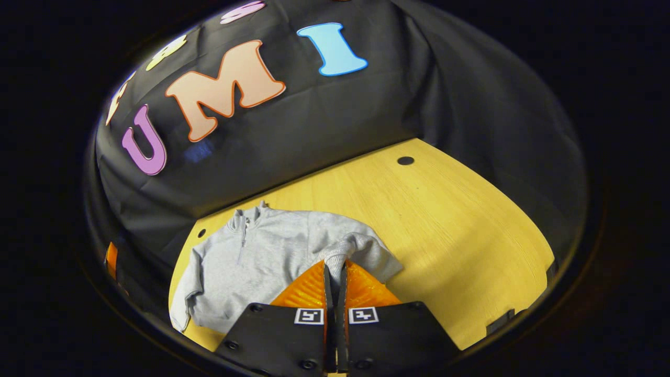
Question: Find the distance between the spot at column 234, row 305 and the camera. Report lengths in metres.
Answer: Around 0.225 metres.

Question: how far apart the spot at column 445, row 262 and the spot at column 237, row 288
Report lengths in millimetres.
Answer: Around 428 millimetres.

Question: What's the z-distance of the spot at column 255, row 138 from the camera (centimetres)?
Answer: Around 48.1 centimetres.

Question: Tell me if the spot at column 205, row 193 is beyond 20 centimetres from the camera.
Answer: Yep.

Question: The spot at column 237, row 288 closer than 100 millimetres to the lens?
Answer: Nope.

